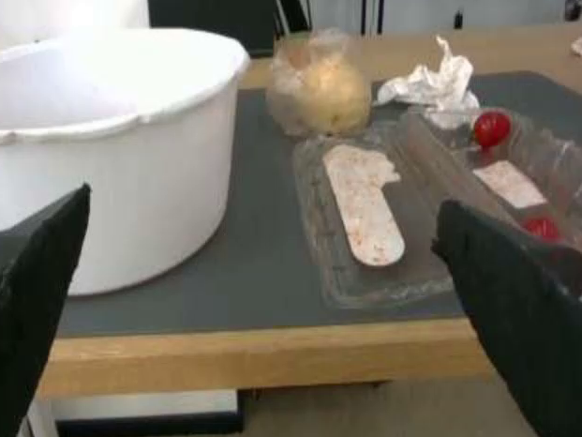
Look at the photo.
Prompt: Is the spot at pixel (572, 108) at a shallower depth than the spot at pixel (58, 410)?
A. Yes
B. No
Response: A

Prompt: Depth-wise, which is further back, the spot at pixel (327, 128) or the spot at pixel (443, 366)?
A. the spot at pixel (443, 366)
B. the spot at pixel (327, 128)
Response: B

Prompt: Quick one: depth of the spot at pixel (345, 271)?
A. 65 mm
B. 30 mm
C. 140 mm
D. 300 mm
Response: D

